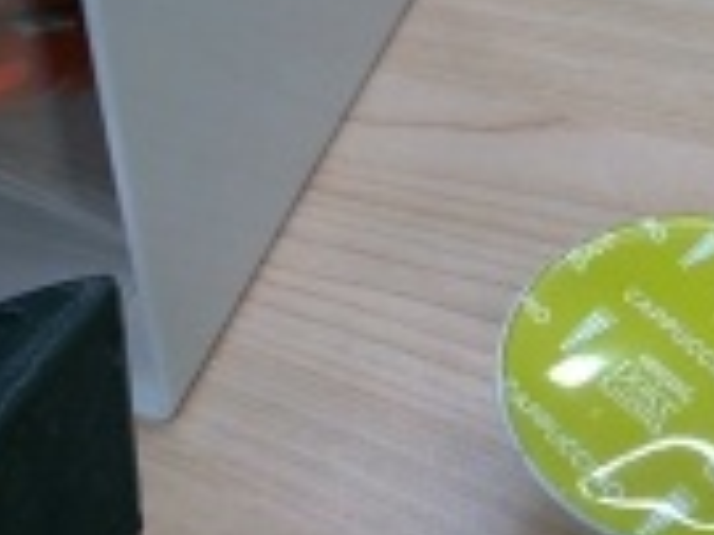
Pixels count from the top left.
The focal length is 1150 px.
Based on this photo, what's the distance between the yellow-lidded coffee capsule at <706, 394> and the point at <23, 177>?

93 mm.

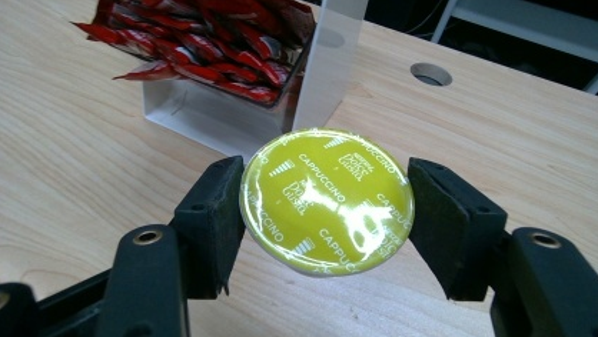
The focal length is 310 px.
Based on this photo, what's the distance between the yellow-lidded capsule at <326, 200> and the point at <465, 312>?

160 mm.

